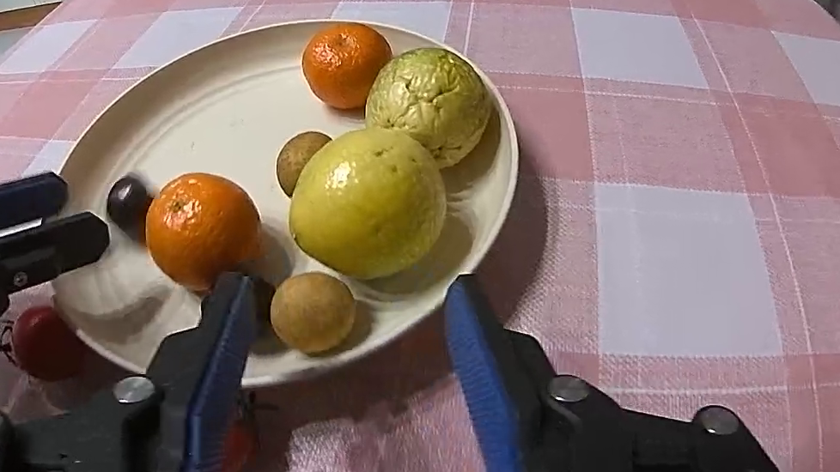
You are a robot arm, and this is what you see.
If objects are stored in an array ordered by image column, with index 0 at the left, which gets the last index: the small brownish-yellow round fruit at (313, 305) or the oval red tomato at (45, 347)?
the small brownish-yellow round fruit
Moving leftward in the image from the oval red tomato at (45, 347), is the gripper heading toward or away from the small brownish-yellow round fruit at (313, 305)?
away from
